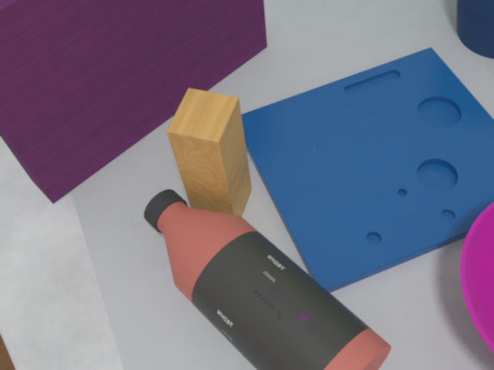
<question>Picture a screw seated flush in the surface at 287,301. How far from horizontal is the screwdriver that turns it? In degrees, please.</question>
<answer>85</answer>
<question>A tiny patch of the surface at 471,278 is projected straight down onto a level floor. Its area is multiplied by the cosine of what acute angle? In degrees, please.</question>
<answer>61</answer>
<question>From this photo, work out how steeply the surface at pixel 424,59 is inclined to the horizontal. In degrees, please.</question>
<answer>0</answer>
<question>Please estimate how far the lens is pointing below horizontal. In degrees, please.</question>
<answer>56</answer>
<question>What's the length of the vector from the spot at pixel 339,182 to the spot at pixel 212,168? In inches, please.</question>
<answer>5</answer>
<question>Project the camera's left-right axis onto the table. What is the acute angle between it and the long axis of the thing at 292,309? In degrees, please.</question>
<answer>46</answer>
